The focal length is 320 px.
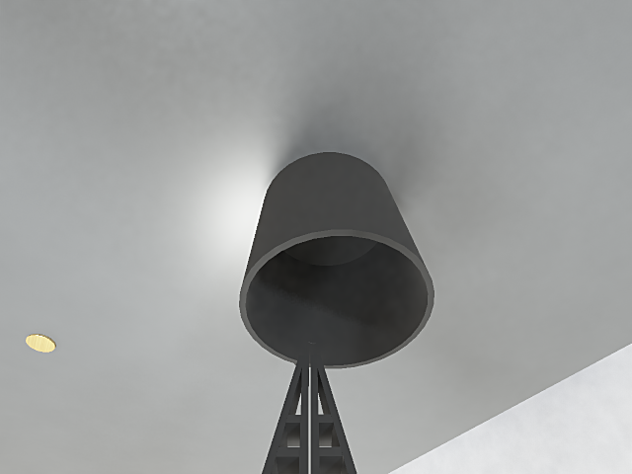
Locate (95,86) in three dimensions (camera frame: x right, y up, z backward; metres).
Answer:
(-0.123, 0.084, -0.179)

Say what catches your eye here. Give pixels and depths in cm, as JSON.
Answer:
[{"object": "mug", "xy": [334, 276], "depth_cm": 23.8}, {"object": "coin", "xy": [40, 343], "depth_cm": 29.6}]

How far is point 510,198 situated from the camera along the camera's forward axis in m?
0.22

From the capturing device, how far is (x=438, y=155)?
20.5 centimetres

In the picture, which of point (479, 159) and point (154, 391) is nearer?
point (479, 159)

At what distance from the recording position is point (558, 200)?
225mm

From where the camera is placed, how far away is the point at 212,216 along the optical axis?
0.23 meters

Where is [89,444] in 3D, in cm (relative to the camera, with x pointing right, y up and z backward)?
(-29.0, -26.6, -41.0)

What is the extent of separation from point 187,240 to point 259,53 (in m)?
0.14

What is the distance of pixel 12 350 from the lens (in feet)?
1.00

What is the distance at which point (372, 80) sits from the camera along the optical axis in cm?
18.0

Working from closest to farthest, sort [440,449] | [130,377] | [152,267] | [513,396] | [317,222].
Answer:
[317,222]
[152,267]
[130,377]
[513,396]
[440,449]

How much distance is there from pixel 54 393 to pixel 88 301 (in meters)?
0.16

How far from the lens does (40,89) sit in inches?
7.08

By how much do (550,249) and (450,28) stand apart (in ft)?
0.60

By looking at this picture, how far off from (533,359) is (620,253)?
0.14m

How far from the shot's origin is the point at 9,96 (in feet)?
0.60

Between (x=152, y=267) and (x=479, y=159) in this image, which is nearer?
(x=479, y=159)
